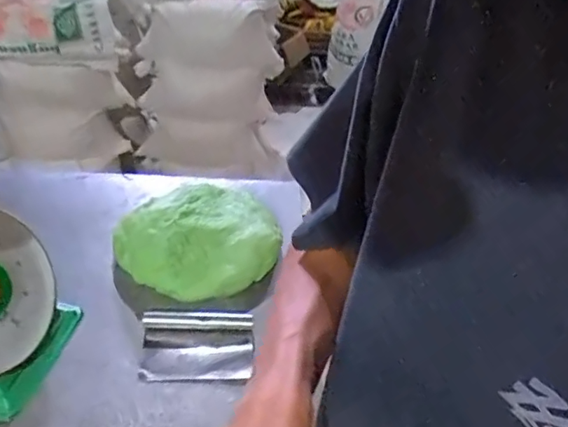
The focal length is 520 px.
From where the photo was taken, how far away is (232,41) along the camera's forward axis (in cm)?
152.6

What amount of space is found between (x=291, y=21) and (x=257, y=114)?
1206 mm

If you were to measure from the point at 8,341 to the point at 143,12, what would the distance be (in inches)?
47.72

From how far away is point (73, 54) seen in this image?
137.0 cm

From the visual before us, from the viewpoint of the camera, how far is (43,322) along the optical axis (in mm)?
660

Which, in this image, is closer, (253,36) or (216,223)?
(216,223)

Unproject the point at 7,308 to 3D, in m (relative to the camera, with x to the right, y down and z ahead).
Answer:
(-0.335, 0.115, 0.620)

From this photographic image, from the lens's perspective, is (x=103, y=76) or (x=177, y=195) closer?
(x=177, y=195)

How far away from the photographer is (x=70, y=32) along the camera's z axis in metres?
1.347

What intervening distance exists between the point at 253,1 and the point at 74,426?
1261mm

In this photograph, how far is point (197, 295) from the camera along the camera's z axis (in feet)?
2.440

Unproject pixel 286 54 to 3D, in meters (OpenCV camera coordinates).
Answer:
(0.013, -0.786, 2.597)

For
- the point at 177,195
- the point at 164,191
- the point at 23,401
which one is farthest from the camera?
the point at 164,191

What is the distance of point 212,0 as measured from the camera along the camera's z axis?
1458 millimetres

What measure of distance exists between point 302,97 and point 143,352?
7.264 ft

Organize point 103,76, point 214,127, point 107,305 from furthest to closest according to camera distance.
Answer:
point 214,127, point 103,76, point 107,305

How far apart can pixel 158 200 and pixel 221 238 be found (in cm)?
11.9

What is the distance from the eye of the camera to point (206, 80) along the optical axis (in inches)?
61.28

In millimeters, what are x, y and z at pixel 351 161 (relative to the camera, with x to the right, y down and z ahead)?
(43, -33, 336)

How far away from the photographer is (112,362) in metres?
0.663

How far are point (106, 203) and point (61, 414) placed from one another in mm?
381

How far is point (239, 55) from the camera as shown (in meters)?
1.585

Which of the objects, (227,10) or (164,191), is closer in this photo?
(164,191)
